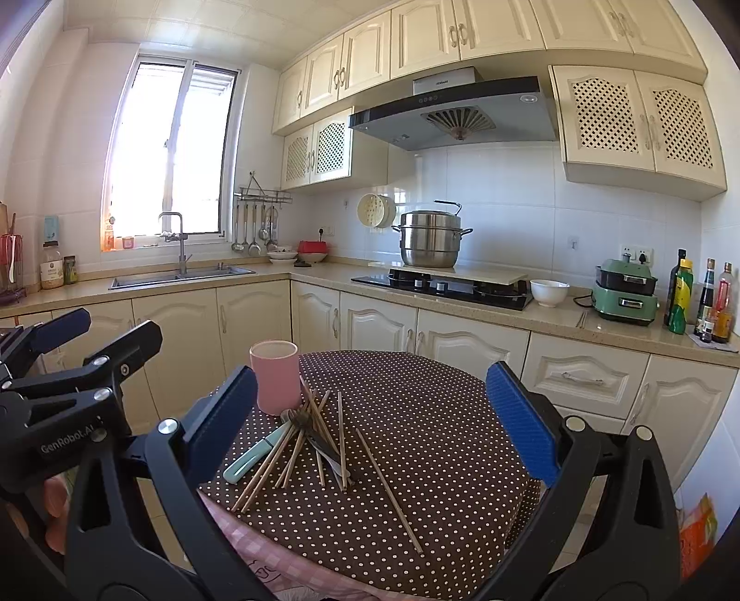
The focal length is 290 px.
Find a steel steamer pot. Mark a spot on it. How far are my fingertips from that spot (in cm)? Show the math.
Where the fingertips would meet: pixel (373, 364), depth ≈ 12.9 cm
Steel steamer pot: pixel (430, 234), depth ≈ 119.2 cm
Forward = object depth - fingertip depth = 119.2 - 12.9 = 106.3 cm
Right of the fingertips ≈ 25.2 cm
Down from the fingertips ≈ -25.6 cm
Total distance = √(forward² + right² + down²) = √(106.3² + 25.2² + (-25.6)²) = 112.2 cm
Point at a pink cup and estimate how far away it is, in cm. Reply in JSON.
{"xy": [278, 383], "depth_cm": 42.5}
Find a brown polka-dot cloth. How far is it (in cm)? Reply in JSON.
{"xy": [456, 474], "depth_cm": 30.6}
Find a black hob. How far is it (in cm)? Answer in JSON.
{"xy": [484, 293], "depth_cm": 107.4}
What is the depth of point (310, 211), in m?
2.202
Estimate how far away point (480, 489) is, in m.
0.271
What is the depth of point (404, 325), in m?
1.057
